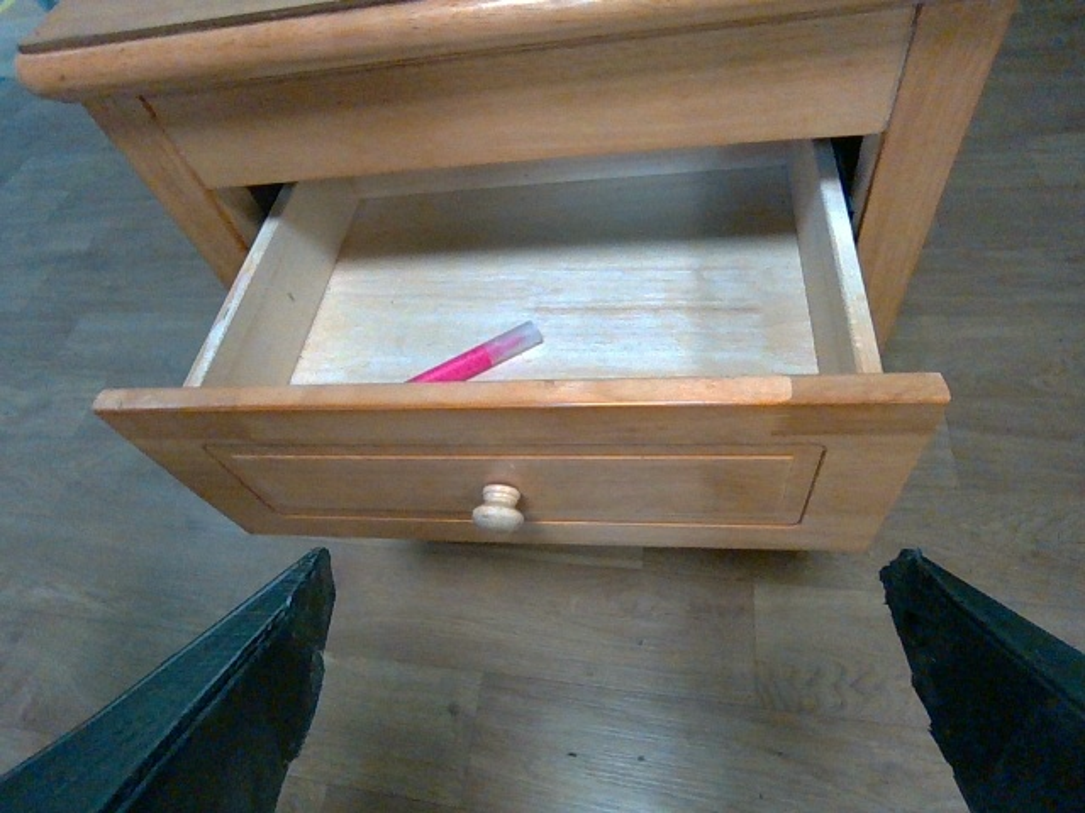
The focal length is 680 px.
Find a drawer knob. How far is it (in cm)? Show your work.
Pixel: (499, 515)
Endpoints: (497, 485), (497, 530)
Size in pixels = 530 - 485 = 45 px
Real size ~ 2.2 cm
Distance from the camera = focal length * real size / size in pixels = 680 * 2.2 / 45 = 33.2 cm
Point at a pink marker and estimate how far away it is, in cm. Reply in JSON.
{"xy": [506, 346], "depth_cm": 41.4}
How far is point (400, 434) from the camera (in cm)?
29.8
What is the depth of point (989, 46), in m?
0.294
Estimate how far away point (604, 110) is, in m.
0.336
